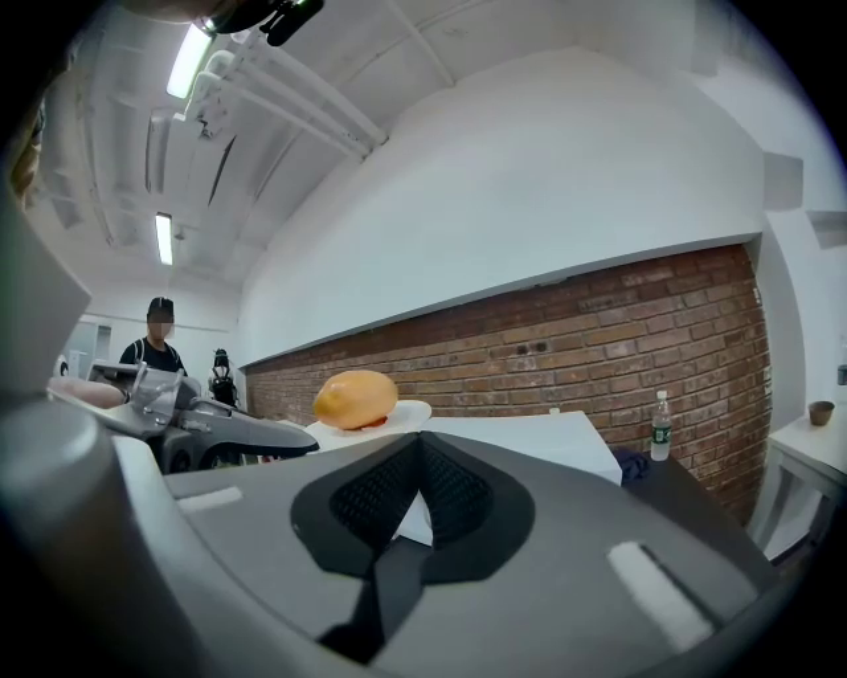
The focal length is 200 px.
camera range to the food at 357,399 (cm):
19.1
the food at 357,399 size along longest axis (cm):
8.6
